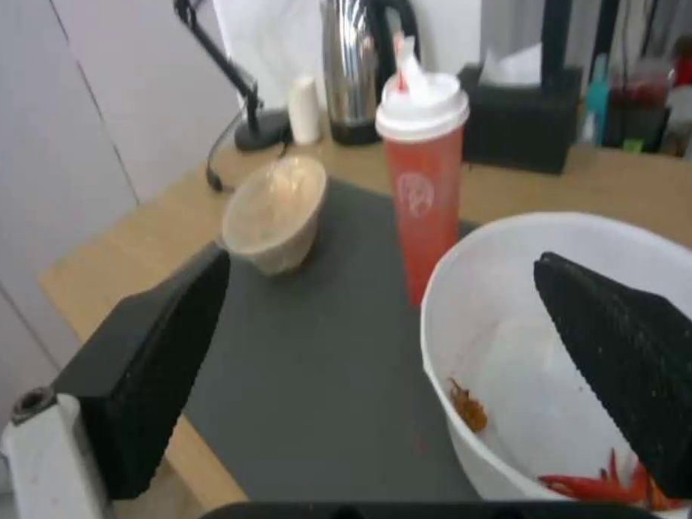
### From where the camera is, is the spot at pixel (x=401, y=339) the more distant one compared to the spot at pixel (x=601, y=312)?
yep

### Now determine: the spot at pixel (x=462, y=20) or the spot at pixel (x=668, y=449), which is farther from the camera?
the spot at pixel (x=462, y=20)

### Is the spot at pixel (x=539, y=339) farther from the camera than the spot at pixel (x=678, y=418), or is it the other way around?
the spot at pixel (x=539, y=339)

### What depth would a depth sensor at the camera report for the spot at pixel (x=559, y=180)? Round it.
approximately 0.64 m

